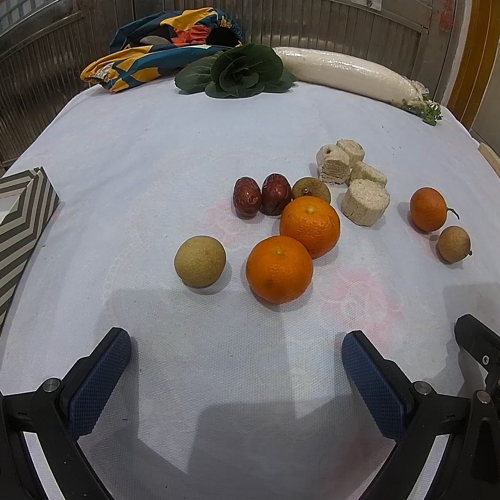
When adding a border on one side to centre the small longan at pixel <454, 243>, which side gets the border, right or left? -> Right.
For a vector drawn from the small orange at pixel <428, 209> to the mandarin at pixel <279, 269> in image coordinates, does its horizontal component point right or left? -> Left.
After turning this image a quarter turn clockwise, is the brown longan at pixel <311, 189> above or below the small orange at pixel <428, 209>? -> Above.
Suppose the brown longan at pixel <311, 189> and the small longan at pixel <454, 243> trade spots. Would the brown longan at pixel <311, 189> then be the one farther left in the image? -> No.
